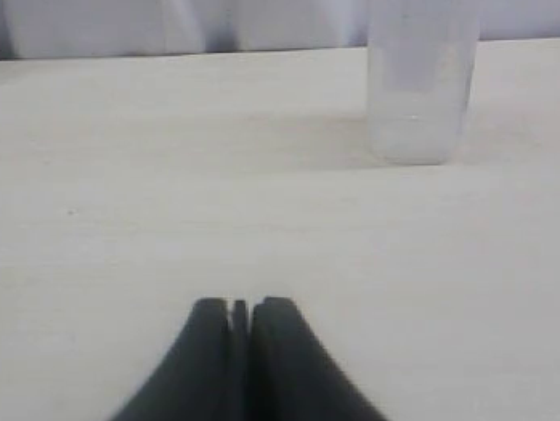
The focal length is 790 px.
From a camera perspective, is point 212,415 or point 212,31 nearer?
point 212,415

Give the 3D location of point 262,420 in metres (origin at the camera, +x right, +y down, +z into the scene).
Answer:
(-0.002, 0.025, 0.095)

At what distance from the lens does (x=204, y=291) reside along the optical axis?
1.381 feet

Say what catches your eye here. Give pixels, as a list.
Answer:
- translucent plastic beaker (427,16)

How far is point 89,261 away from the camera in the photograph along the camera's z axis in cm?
44.4

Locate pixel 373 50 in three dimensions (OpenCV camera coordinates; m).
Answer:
(0.059, -0.101, 0.495)

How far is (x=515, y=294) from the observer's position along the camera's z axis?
413 mm

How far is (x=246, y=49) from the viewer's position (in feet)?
2.225

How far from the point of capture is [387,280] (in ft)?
1.395

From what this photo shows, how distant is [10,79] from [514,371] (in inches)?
18.35

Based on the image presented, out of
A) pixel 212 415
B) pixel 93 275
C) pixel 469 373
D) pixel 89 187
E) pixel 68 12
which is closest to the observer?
pixel 212 415

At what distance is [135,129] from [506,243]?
0.894 feet

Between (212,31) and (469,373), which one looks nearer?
(469,373)

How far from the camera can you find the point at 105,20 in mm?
653

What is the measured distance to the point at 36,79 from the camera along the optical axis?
2.110 feet

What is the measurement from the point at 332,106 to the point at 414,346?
0.826ft

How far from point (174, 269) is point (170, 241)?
0.025 meters

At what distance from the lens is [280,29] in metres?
0.668
